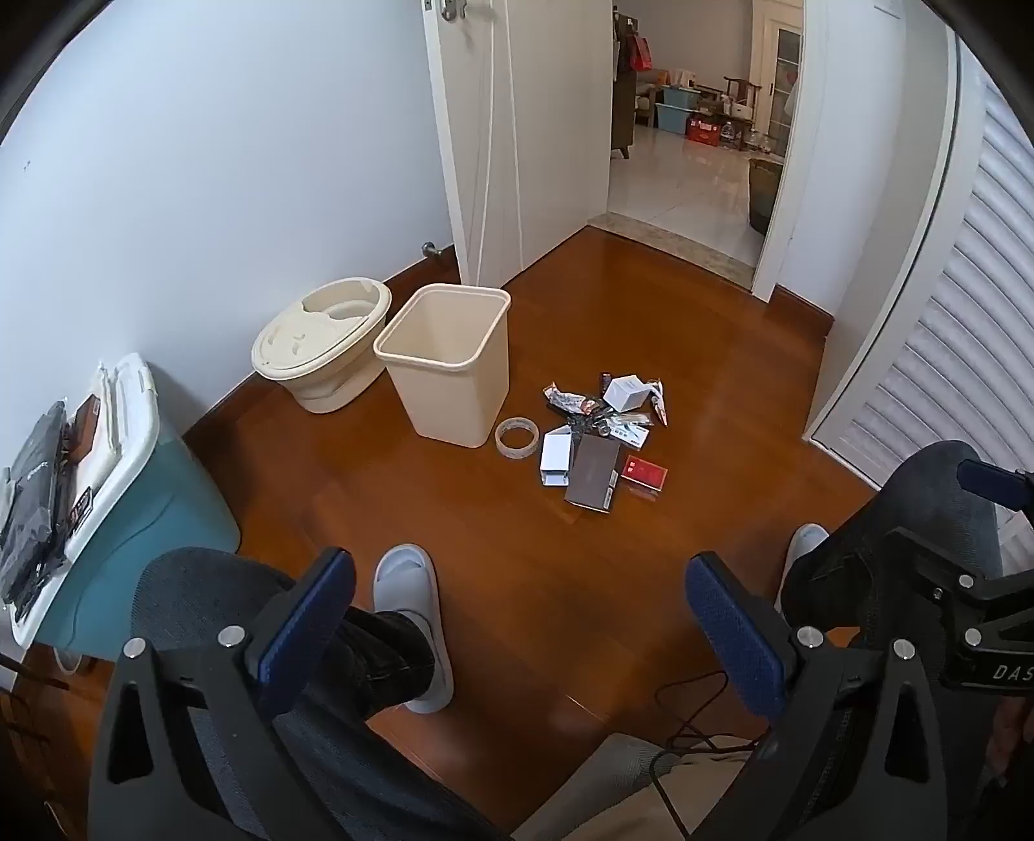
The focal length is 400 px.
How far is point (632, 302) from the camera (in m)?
1.15
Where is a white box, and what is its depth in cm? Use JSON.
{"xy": [629, 393], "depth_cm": 81.6}
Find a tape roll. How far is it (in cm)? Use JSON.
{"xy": [516, 438], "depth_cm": 84.8}
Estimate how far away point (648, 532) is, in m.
0.70
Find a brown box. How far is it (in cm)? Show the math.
Pixel: (593, 472)
Edge pixels: (583, 508), (606, 436)
Span in pixels = √((606 - 583)² + (508 - 436)²) = 76 px
Physical span ≈ 14.3 cm
Distance = focal length × physical span / span in pixels = 400 × 14.3 / 76 = 75.3 cm
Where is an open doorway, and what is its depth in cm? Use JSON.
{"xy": [692, 162], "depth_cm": 251.1}
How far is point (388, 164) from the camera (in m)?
0.89
